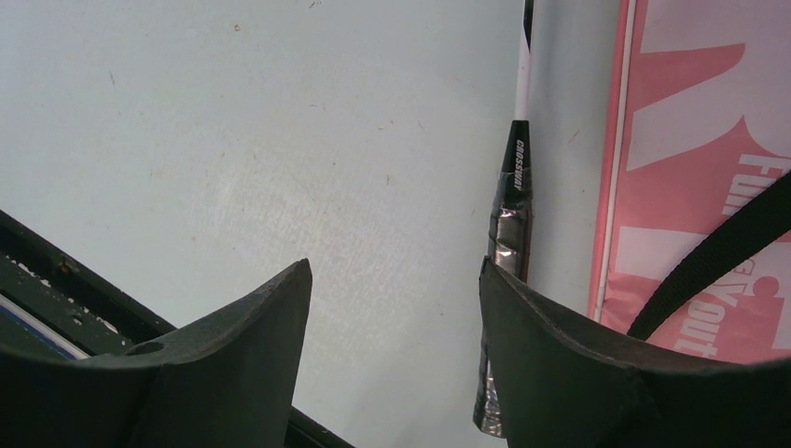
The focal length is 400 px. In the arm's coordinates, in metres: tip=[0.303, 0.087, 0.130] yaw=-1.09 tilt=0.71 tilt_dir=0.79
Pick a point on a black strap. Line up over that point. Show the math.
Black strap: pixel (759, 223)
Where the gripper would land: (442, 211)
Gap right in the image: about 0.152 m
Gap up in the image: about 0.011 m (measured parallel to the ground, though from here the point appears below the landing spot)
Image right, in the arm's axes = (cos(yaw), sin(yaw)) = (cos(-1.09), sin(-1.09)) = (0.462, -0.887)
Image up, in the arm's axes = (-sin(yaw), cos(yaw)) = (0.887, 0.462)
Move = gap right * image right + gap up * image up = 0.152 * (0.462, -0.887) + 0.011 * (0.887, 0.462) = (0.080, -0.130) m
Goal = tip + move = (0.303, 0.087) + (0.080, -0.130) = (0.383, -0.043) m
Length of the move = sqrt(0.080^2 + (-0.130)^2) = 0.153 m
Lined up already (within 0.02 m)? 0.153 >= 0.02, so no
